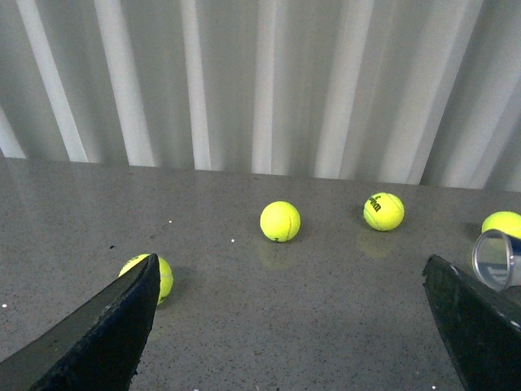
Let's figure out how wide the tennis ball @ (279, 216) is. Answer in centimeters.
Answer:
About 7 cm.
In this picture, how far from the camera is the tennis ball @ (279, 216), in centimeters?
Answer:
About 52 cm.
